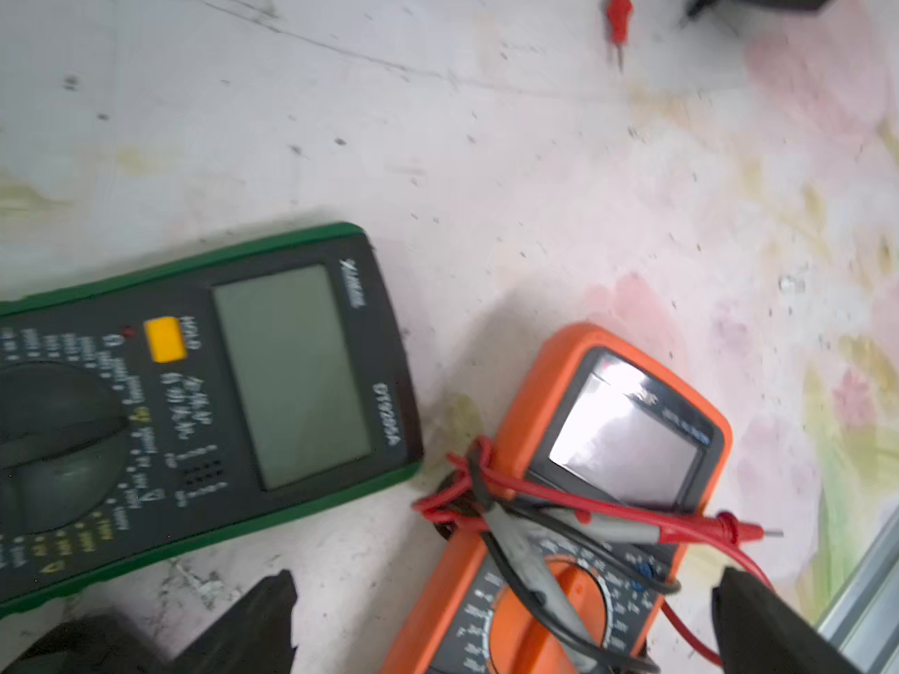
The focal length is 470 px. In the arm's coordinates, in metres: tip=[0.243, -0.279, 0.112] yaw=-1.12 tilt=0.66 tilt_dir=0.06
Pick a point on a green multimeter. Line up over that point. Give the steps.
Green multimeter: pixel (84, 430)
Going straight down, the gripper lands at: (455, 528)
Offset right in the picture ≈ -0.105 m
Offset up in the picture ≈ 0.032 m
Picture right, in the arm's axes = (cos(yaw), sin(yaw)) = (cos(-1.12), sin(-1.12)) = (0.436, -0.900)
Picture up, in the arm's axes = (-sin(yaw), cos(yaw)) = (0.900, 0.436)
Move = offset right * picture right + offset up * picture up = -0.105 * (0.436, -0.900) + 0.032 * (0.900, 0.436) = (-0.017, 0.108) m
New position = tip + move = (0.243, -0.279) + (-0.017, 0.108) = (0.226, -0.171) m
Length of the move = sqrt((-0.017)^2 + 0.108^2) = 0.109 m
Lined up before the move (within 0.02 m)? 0.109 >= 0.02, so no
